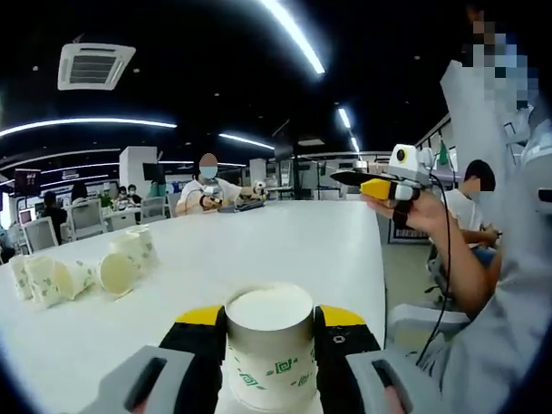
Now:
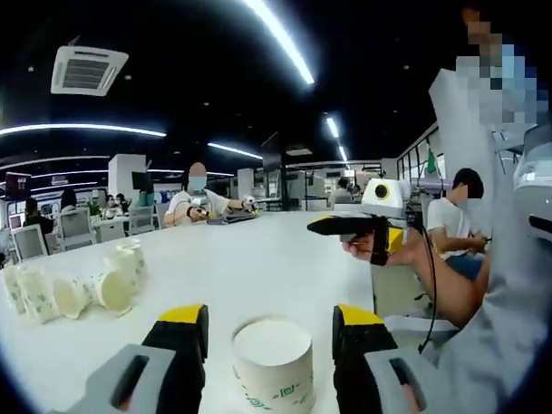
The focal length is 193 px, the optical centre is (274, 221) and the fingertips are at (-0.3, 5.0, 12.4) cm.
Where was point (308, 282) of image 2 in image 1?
[319, 267]
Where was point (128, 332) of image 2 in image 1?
[130, 315]
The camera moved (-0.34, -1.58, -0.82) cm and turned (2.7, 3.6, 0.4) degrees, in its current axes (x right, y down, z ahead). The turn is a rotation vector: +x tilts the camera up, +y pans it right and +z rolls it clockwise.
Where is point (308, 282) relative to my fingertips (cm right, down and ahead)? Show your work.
Same point in image 1: (319, 267)
Lens distortion: small
Without the rotation = (319, 267) rotated by (-2.7, -3.6, -0.4) degrees = (307, 276)
Shift in y = 276 − 282 = -6 px, too small to triangulate
Depth by eye ≈ 36.4 cm
Right of the camera ≈ 6.7 cm
Down from the camera ≈ 12.0 cm
From the fingertips = (right, down, depth) − fingertips = (6.7, 12.0, 36.4) − (-0.3, 5.0, 12.4) = (7.0, 7.0, 24.0) cm
Would closing now pinch that exact spot? no
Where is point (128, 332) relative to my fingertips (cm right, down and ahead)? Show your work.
Same point in image 1: (130, 315)
Lens distortion: too large to triangulate
Depth by eye ≈ 17.9 cm
Right of the camera ≈ -20.9 cm
Down from the camera ≈ 15.8 cm
From the fingertips = (right, down, depth) − fingertips = (-20.9, 15.8, 17.9) − (-0.3, 5.0, 12.4) = (-20.6, 10.8, 5.5) cm
Would closing now pinch that exact spot? no
